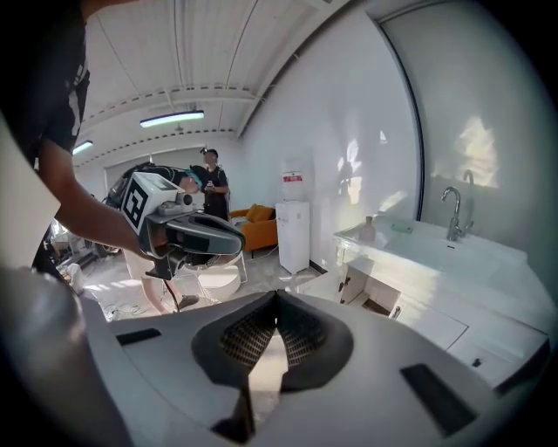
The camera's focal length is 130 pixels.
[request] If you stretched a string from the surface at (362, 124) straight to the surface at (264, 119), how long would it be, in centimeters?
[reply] about 204.9 centimeters
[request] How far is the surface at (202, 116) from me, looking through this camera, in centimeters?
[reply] about 189.7 centimeters
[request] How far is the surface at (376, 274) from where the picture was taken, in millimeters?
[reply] about 441 millimeters
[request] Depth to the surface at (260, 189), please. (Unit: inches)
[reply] about 113.1 inches
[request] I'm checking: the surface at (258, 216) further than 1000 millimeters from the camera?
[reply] yes
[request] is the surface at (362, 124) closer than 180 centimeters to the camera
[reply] yes
